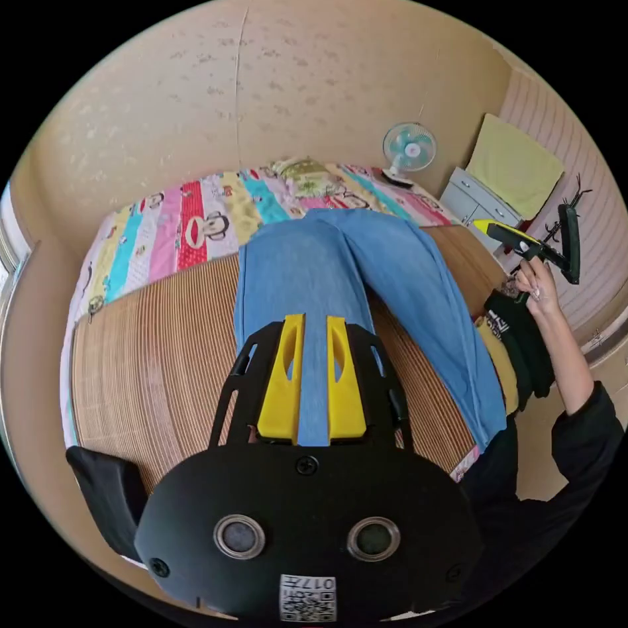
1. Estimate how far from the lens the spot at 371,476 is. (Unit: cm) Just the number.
4.1
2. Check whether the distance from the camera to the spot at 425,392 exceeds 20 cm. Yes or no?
Yes.
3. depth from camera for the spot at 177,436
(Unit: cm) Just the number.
29.7
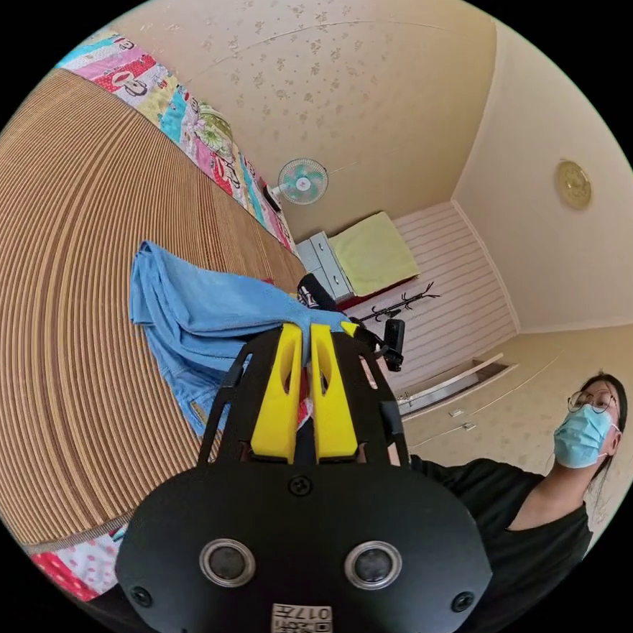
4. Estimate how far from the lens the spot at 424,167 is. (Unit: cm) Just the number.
198.2
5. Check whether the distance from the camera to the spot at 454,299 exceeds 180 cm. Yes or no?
Yes.
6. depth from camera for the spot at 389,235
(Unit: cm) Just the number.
263.0
